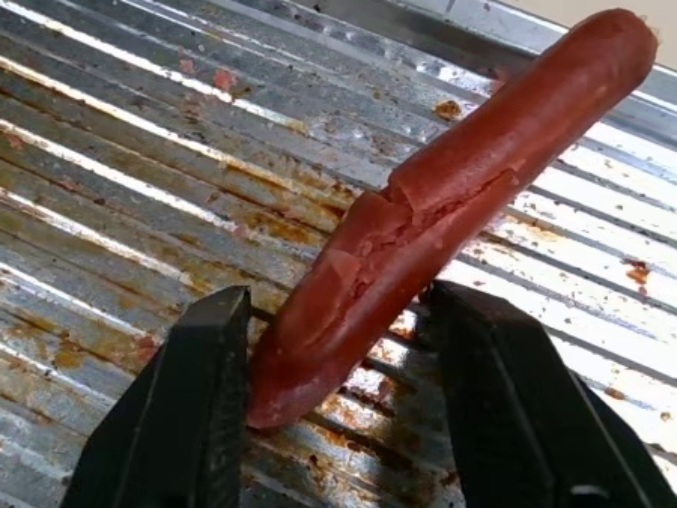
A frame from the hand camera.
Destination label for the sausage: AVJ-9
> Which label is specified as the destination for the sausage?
The label is AVJ-9.
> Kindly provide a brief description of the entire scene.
Two black gripper fingers extend from the bottom of the view, with a split, reddish sausage lying diagonally between them. Beneath it is a shiny, ridged metal surface marked with brown stains and small bits of residue.
> Which one is more in the foreground, the spot at <211, 439> or the spot at <358, 328>?
the spot at <211, 439>
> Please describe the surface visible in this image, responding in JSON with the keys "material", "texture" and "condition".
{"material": "metal", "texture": "ridged", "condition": "stained with brown residue"}
> What's the range from the camera to the sausage seen at <449, 205>? I need it in m.
about 0.100 m
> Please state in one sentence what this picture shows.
A reddish sausage with a split in its side is positioned between two black gripper fingers above a ridged metal surface.
